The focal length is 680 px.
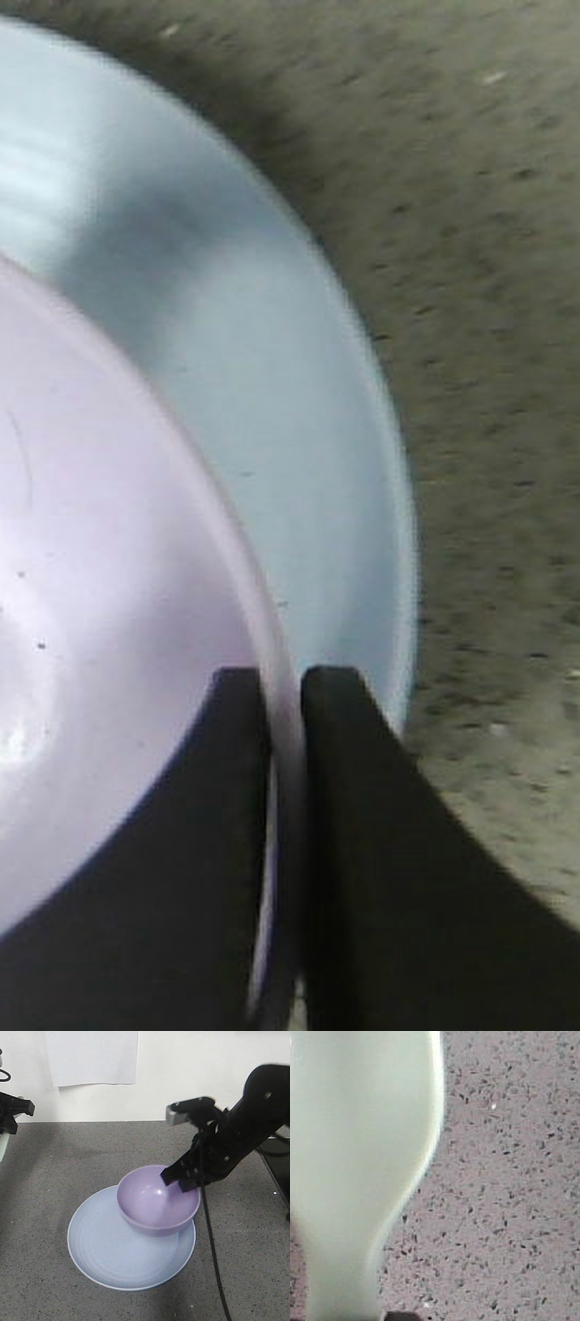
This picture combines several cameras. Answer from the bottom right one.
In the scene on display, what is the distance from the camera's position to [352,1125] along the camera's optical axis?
4.79 inches

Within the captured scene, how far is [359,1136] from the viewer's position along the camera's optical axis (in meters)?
0.122

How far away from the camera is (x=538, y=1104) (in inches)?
11.09

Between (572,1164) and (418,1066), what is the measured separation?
0.165 meters

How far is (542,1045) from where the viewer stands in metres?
0.287

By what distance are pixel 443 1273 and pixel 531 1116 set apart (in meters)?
0.072

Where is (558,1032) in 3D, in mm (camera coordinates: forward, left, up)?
(290, -50, 58)

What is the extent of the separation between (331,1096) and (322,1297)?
36mm

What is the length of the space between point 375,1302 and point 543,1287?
0.162 meters

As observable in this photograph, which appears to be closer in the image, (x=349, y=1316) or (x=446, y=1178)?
(x=349, y=1316)

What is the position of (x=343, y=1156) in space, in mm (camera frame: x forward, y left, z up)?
(121, 16, 3)

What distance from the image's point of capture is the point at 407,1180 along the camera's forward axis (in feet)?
0.402

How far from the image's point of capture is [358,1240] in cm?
11.7

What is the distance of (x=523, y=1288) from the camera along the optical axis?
0.266 meters

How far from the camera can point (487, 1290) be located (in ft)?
0.864

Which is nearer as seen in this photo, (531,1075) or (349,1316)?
(349,1316)

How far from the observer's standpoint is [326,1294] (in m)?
0.112

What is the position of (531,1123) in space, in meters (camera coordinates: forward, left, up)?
(0.280, -0.038, 0.021)

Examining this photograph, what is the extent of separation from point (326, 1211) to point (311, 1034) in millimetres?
33

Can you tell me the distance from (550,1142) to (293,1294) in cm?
11.7
